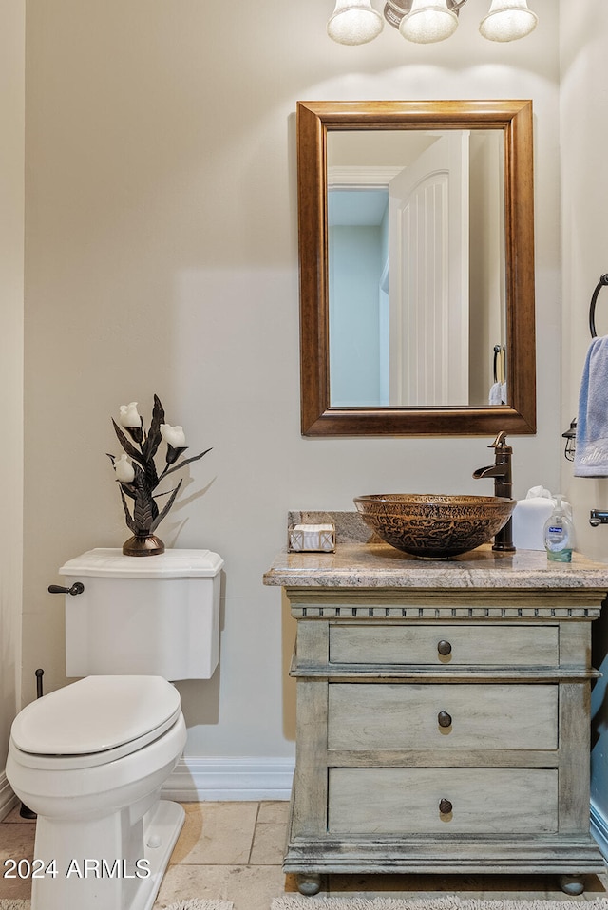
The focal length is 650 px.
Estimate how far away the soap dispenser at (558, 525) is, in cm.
167.6
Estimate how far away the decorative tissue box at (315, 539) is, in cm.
184.3
